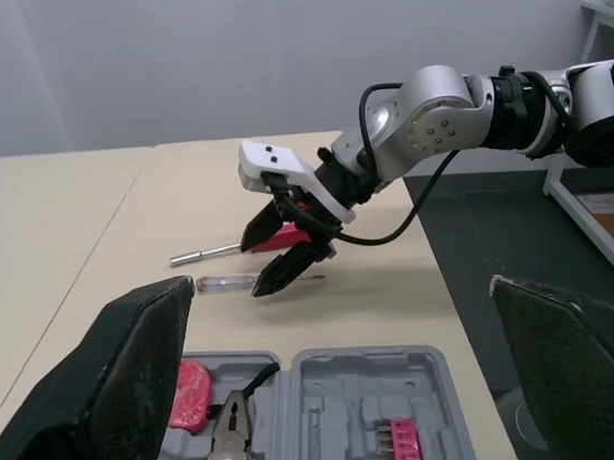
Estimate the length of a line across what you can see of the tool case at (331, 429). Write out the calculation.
Physical size ≈ 14.3 cm
Edge pixels: (253, 429), (466, 429)
Apparent size = 466 − 253 = 213 px
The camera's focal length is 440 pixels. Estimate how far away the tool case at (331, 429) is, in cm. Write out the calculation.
Depth = focal length × physical size / apparent size = 440 × 14.3 / 213 = 29.5 cm
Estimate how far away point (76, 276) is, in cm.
46.8
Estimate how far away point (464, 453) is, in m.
0.276
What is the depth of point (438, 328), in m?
0.375
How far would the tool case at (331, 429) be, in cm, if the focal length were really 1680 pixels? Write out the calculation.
Depth = focal length × physical size / apparent size = 1680 × 14.3 / 213 = 112.8 cm
